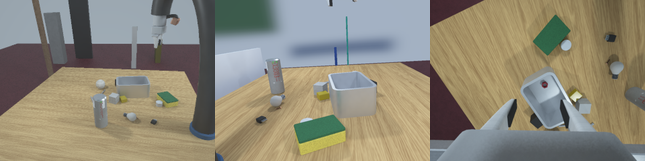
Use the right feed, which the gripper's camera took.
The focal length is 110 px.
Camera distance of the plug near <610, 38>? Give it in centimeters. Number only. 31.7
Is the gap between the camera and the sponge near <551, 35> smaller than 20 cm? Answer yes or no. no
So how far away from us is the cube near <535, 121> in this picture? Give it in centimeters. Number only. 38.3
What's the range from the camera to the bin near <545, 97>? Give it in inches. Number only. 15.5
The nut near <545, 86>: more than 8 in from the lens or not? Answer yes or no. yes
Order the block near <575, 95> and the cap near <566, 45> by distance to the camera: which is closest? cap
